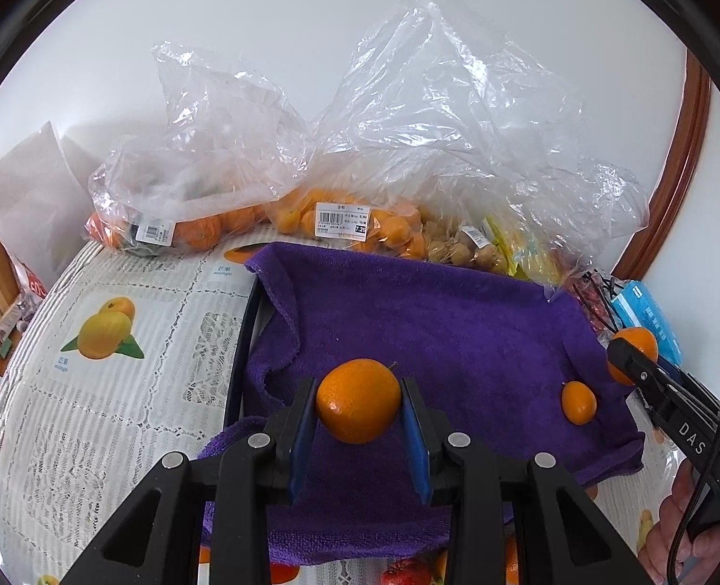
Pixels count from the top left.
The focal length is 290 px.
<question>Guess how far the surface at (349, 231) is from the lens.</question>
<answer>Roughly 297 mm from the viewpoint.</answer>
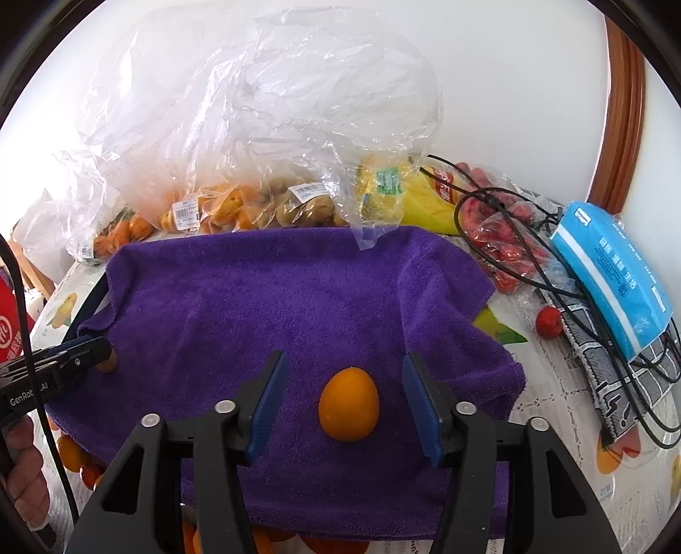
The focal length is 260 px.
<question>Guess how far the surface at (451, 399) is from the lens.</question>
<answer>Roughly 80 mm from the viewpoint.</answer>
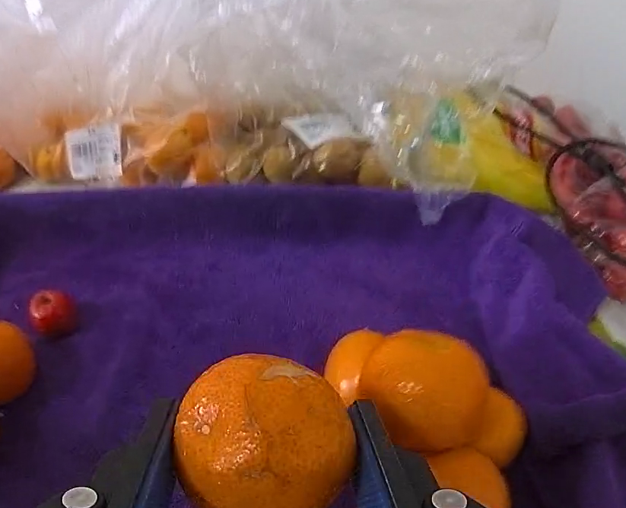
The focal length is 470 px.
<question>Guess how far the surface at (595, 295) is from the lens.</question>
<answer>Roughly 217 mm from the viewpoint.</answer>
